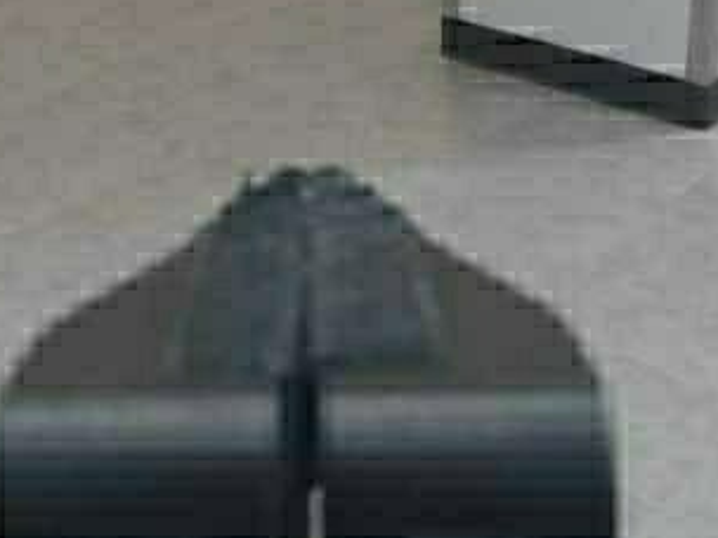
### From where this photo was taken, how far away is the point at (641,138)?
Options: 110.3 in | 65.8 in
110.3 in

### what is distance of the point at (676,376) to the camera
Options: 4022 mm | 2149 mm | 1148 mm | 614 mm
2149 mm

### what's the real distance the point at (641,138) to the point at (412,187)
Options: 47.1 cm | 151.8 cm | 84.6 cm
47.1 cm

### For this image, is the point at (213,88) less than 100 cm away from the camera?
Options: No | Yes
No

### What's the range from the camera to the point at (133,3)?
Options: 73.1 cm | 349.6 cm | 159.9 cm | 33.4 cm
349.6 cm

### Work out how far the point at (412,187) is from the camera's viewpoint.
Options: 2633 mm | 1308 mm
2633 mm

